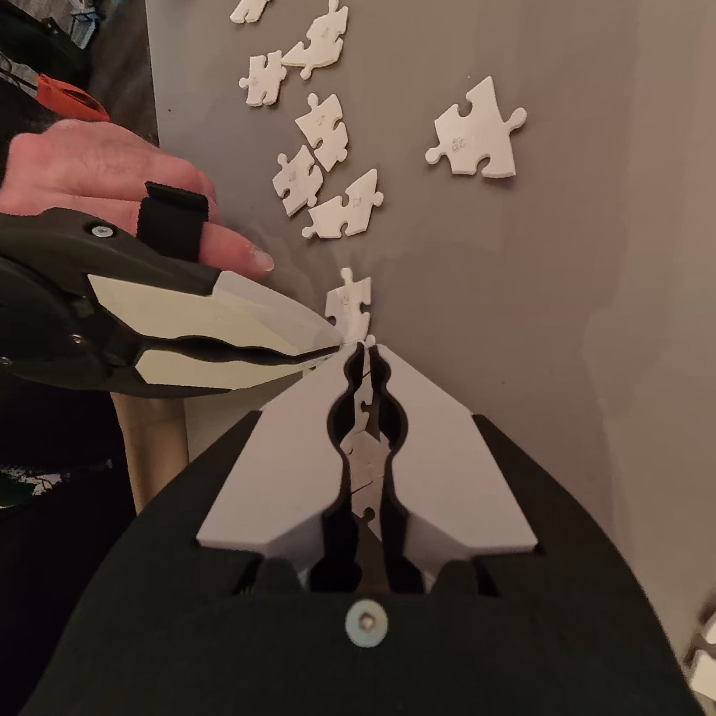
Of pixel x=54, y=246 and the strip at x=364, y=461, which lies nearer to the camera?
pixel x=54, y=246
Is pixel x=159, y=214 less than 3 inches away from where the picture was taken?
no
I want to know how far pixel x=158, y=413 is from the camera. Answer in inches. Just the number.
12.4
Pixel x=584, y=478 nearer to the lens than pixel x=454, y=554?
no
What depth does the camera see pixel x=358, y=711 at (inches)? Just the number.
1.5
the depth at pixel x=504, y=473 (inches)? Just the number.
3.0
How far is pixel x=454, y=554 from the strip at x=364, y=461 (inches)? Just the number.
3.8
